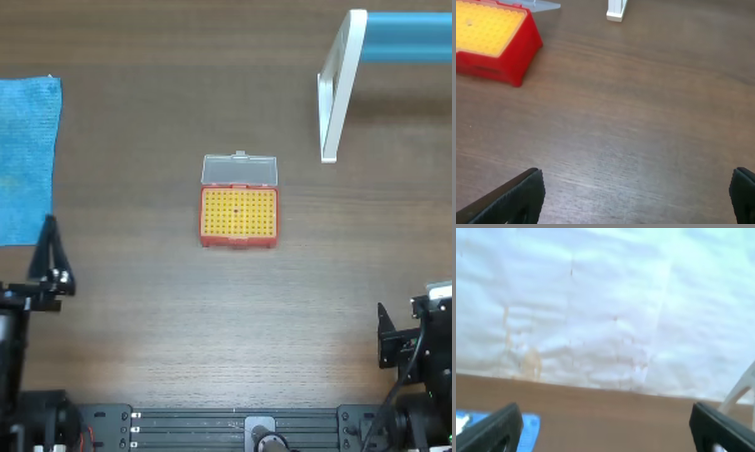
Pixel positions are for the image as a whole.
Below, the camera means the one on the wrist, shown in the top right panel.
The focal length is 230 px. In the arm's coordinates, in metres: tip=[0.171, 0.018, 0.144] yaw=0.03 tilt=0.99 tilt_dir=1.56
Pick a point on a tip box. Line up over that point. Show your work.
Tip box: pixel (476, 37)
Where the gripper would land: (626, 202)
Gap right in the picture ≈ -0.183 m
Gap up in the picture ≈ 0.163 m
Picture right, in the arm's axes = (cos(yaw), sin(yaw)) = (cos(0.03), sin(0.03)) = (1.000, 0.030)
Picture up, in the arm's axes = (-sin(yaw), cos(yaw)) = (-0.030, 1.000)
Move = gap right * picture right + gap up * picture up = -0.183 * (1.000, 0.030) + 0.163 * (-0.030, 1.000) = (-0.188, 0.158) m
Target = tip + move = (0.171, 0.018) + (-0.188, 0.158) = (-0.017, 0.176) m
Length of the move = sqrt((-0.188)^2 + 0.158^2) = 0.246 m
Lined up before the move (within 0.02 m)? 0.246 >= 0.02, so no
